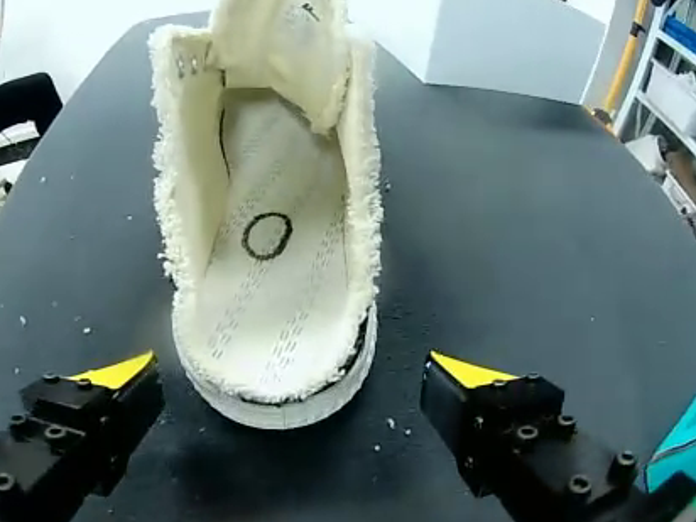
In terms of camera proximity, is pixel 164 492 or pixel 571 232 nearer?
pixel 164 492

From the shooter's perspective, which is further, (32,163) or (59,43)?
(59,43)

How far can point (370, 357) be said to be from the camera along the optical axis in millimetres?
141

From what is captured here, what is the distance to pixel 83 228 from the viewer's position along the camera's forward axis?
164 mm

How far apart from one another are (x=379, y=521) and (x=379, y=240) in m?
0.10

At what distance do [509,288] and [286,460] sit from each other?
142mm

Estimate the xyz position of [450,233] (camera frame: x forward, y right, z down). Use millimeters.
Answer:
(202, 60, -15)

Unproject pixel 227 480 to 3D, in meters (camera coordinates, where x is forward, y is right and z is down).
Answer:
(0.107, -0.040, 0.081)

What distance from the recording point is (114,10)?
909 mm

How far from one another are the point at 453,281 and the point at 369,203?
0.08 m

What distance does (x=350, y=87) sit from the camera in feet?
0.40

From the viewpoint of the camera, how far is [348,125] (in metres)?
0.12

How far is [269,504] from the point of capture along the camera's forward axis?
4.10 inches

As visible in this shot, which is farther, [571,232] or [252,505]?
[571,232]

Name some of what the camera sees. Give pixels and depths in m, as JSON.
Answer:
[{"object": "shoe", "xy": [262, 173], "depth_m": 0.197}]

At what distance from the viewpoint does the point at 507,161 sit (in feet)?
0.87

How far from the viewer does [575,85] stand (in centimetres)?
38.7

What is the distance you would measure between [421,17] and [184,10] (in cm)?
123.6
